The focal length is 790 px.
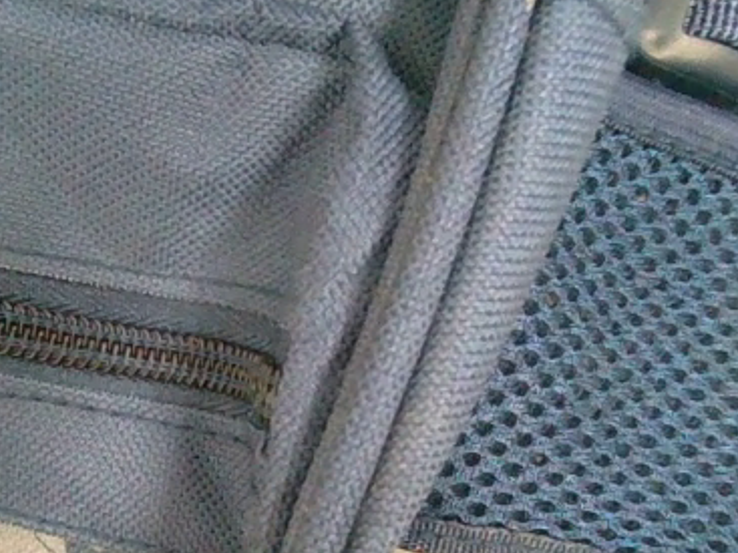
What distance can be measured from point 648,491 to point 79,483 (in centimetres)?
7.5

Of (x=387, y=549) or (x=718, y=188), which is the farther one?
(x=718, y=188)

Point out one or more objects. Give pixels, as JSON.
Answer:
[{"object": "mesh pocket", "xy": [672, 375]}]

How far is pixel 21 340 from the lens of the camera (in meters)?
0.101

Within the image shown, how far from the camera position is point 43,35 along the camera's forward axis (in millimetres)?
93

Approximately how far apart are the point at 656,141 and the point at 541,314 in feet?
0.096

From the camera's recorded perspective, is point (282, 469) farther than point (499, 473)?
No

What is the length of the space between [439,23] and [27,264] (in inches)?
2.37

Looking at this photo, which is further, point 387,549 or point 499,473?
point 499,473

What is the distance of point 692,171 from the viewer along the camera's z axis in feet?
0.372

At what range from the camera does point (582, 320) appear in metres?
0.107

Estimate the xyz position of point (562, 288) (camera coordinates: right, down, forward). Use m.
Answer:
(0.025, 0.002, 0.106)

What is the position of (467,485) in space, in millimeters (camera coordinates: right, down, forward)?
(12, 27, 101)

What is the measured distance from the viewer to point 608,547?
0.335ft

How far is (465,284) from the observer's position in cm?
7.4

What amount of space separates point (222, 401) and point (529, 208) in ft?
0.158

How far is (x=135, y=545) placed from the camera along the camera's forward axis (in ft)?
0.330

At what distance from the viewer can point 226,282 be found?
0.100 meters
